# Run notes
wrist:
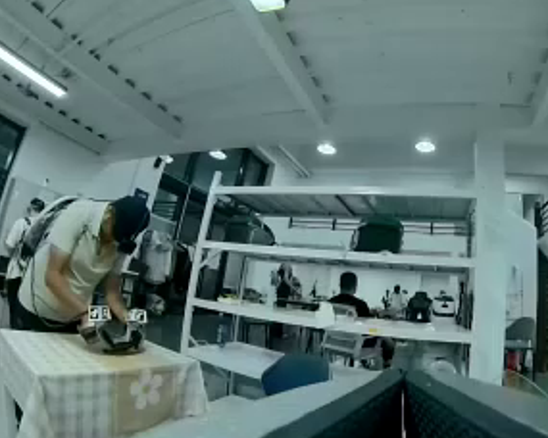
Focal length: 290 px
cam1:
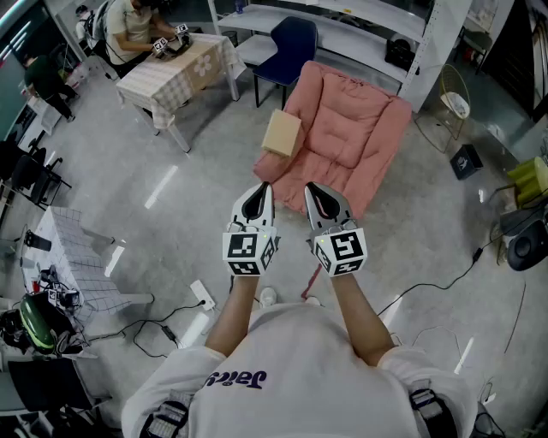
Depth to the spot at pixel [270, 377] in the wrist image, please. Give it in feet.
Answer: 5.4 feet
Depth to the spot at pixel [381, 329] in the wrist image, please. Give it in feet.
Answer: 4.8 feet
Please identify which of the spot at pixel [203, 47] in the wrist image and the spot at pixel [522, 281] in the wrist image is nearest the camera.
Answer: the spot at pixel [203, 47] in the wrist image
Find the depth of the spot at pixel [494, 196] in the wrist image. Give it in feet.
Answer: 5.4 feet
